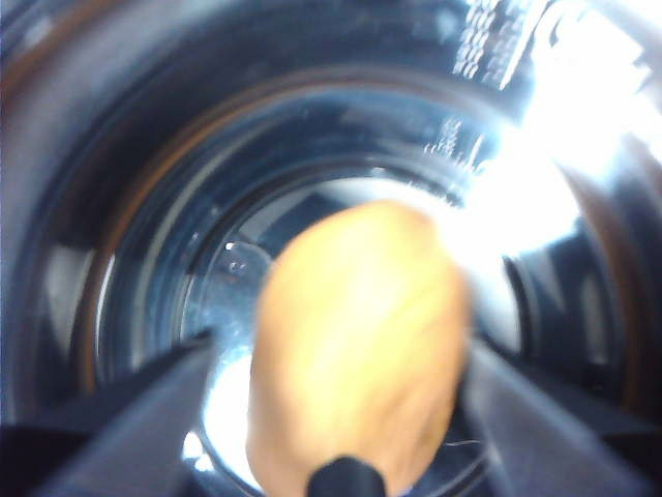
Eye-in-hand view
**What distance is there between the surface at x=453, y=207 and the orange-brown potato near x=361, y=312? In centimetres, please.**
~8.6 centimetres

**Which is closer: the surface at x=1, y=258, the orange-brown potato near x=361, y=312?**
That would be the orange-brown potato near x=361, y=312.

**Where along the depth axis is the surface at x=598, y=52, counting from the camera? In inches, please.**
Maybe 4.2 inches.

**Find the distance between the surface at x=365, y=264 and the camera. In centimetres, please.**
The camera is 10.9 centimetres from the surface at x=365, y=264.

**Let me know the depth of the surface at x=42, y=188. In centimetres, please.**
The camera is 13.4 centimetres from the surface at x=42, y=188.

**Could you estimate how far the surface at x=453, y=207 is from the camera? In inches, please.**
Somewhere near 6.9 inches.

